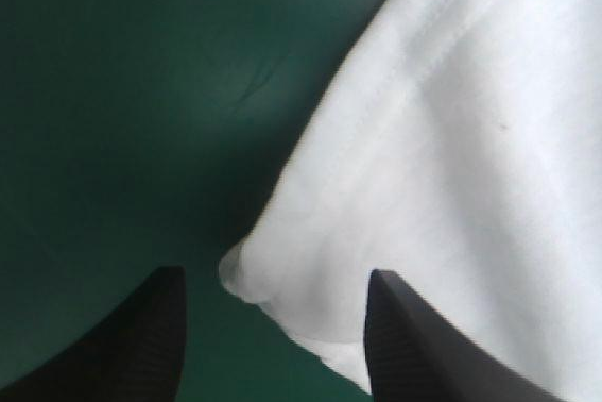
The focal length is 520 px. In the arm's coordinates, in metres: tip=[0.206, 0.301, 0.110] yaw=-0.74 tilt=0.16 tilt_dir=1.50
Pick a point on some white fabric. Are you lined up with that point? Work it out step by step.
White fabric: at (448, 166)
Going straight down, the gripper lands at: (281, 270)
Gap right in the image ≈ 0.042 m
Gap up in the image ≈ 0.030 m
Image right, in the arm's axes = (cos(yaw), sin(yaw)) = (cos(-0.74), sin(-0.74)) = (0.738, -0.674)
Image up, in the arm's axes = (-sin(yaw), cos(yaw)) = (0.674, 0.738)
Move = gap right * image right + gap up * image up = 0.042 * (0.738, -0.674) + 0.030 * (0.674, 0.738) = (0.051, -0.006) m
Goal = tip + move = (0.206, 0.301) + (0.051, -0.006) = (0.257, 0.295) m
Length of the move = sqrt(0.051^2 + (-0.006)^2) = 0.051 m
Lined up (within 0.02 m)? 0.051 >= 0.02, so no
